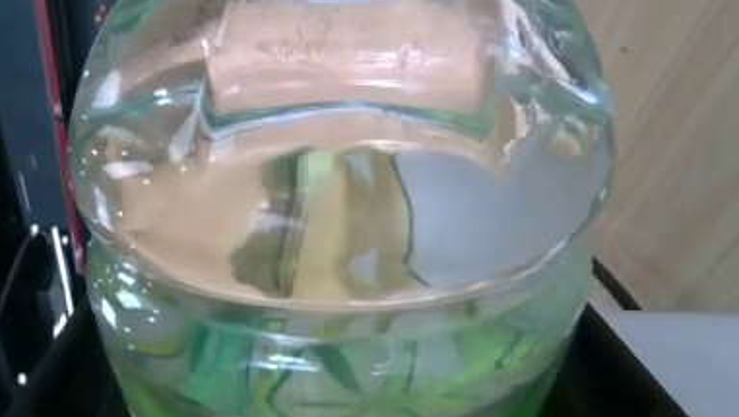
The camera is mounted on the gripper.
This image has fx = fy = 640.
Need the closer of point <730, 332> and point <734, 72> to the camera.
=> point <730, 332>
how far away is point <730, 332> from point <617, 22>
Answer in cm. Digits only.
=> 19.8
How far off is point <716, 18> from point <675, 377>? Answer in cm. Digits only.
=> 16.3
